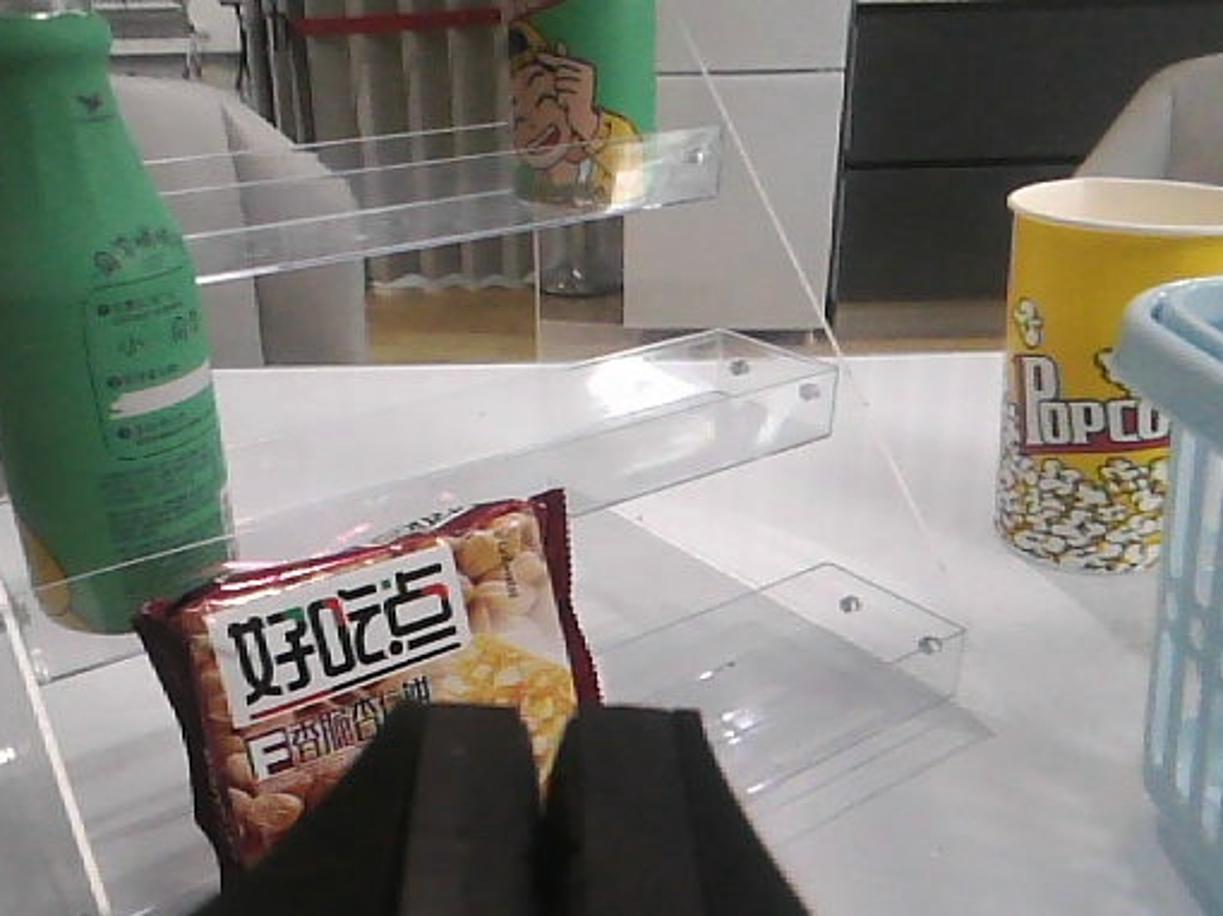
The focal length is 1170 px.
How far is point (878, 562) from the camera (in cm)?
61.9
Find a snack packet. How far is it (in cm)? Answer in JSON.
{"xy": [284, 660], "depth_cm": 34.2}
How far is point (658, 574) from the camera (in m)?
0.61
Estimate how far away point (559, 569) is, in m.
0.40
